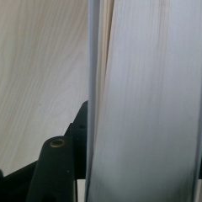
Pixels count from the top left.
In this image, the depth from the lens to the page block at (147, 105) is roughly 7 centimetres.
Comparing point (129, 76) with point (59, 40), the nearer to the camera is point (129, 76).
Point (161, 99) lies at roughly 7 centimetres from the camera.
